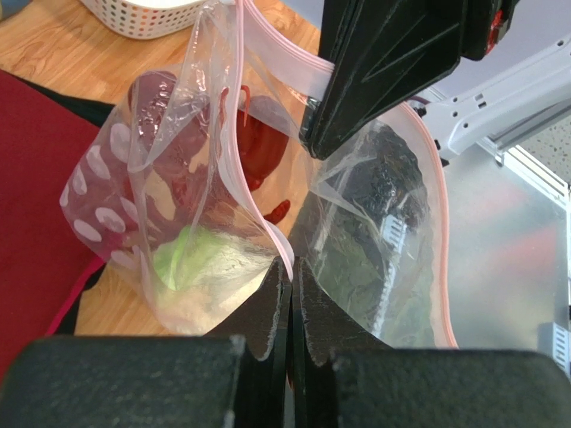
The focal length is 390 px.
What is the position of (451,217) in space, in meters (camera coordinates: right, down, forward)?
(0.284, 0.006, 0.651)

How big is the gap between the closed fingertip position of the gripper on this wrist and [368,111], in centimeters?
7.6

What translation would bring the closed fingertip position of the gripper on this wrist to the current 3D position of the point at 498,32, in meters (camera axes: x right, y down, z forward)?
(0.091, -0.100, 0.018)

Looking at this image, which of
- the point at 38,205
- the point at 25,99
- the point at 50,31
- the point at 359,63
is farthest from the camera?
the point at 50,31

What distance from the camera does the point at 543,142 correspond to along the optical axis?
2.153 m

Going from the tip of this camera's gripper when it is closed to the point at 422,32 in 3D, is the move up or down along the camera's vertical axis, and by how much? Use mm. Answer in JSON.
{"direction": "up", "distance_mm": 96}

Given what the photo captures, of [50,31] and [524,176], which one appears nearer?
[50,31]

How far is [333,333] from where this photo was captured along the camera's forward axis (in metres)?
0.080

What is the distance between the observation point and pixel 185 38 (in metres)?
0.557

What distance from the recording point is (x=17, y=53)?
446mm

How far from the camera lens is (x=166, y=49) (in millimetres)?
536

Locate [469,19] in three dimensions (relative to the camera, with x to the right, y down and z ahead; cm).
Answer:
(7.6, -8.1, 15.8)

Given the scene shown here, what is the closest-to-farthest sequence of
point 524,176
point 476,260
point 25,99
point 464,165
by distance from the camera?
point 25,99
point 476,260
point 464,165
point 524,176

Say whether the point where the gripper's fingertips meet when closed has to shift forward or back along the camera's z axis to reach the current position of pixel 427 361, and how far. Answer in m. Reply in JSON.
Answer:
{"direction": "back", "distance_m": 0.116}

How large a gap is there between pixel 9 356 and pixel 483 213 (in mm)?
703

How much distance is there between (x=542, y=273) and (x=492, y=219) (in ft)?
0.456

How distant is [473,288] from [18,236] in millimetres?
610

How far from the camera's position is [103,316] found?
38.5cm

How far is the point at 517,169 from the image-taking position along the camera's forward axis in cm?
78.8

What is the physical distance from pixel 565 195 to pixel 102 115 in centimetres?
91.8

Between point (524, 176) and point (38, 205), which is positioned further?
point (524, 176)

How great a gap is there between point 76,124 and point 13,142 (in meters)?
0.060

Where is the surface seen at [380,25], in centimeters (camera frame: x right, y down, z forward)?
(3.5, -7.0, 14.3)

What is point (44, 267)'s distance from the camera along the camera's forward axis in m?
0.342

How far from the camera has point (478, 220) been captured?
67.8cm

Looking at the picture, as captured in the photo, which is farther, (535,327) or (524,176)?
(524,176)

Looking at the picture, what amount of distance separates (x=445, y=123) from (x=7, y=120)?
0.457 meters
